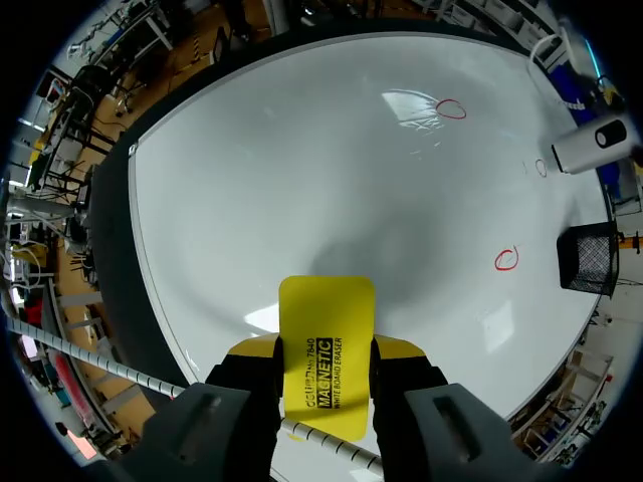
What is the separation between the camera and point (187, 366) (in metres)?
0.162

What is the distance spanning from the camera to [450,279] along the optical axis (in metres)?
0.156

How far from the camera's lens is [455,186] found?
158 mm

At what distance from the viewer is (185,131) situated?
17.3 cm

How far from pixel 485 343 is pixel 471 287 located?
68mm

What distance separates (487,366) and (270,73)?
39.6 centimetres

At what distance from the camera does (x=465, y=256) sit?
156 millimetres

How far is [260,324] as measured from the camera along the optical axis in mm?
161

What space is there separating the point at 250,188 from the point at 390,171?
4.60 inches

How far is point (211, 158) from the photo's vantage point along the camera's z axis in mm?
169

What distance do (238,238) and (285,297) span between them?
0.302 feet

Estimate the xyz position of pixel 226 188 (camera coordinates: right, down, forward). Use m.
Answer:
(-0.088, -0.050, 0.167)

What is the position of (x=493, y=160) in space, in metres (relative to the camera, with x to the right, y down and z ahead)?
(0.175, -0.090, 0.157)

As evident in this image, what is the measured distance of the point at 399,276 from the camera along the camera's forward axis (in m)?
0.158

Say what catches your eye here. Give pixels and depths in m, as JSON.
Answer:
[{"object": "light yellow eraser", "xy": [327, 322], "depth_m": 0.094}]
